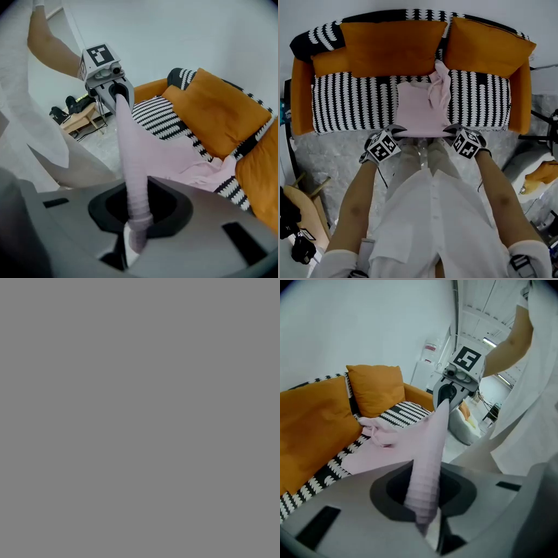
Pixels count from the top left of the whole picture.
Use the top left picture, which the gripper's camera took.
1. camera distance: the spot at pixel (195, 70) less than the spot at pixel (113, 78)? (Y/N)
N
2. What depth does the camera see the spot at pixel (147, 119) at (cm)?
68.6 centimeters
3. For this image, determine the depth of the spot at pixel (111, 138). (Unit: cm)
127.6 centimeters
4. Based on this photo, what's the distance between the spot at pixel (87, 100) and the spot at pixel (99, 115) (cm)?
41.2 centimeters
